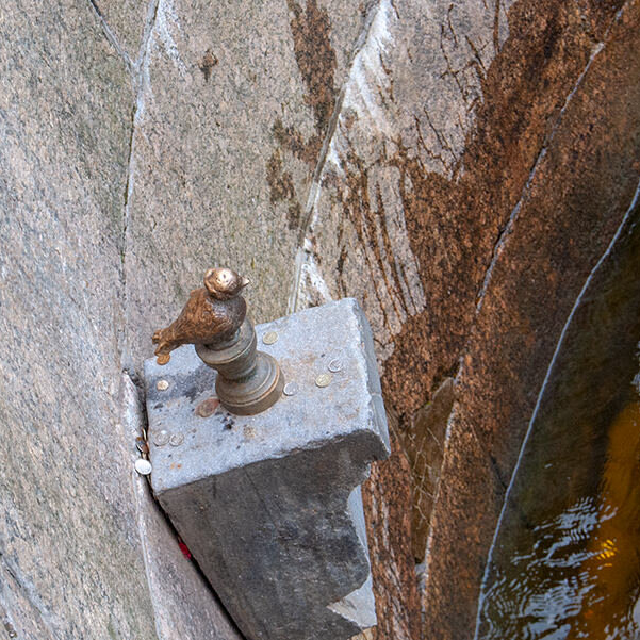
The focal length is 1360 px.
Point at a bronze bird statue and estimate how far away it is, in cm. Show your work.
Location: (206, 314)
Edge pixels: (156, 360), (245, 278)
Size in pixels = √((245 - 156)² + (360 - 278)²) = 121 px
True size ≈ 13.9 cm
Distance from the camera = focal length · true size / size in pixels = 1360 · 13.9 / 121 = 156.2 cm
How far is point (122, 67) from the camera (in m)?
1.821
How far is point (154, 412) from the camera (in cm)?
174.0
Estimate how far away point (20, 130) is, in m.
1.582
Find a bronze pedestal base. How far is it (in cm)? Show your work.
Location: (243, 373)
Edge pixels: (225, 341), (264, 410)
Size in pixels = √((264 - 225)² + (410 - 341)²) = 79 px
True size ≈ 9.9 cm
Distance from the camera = focal length · true size / size in pixels = 1360 · 9.9 / 79 = 170.4 cm
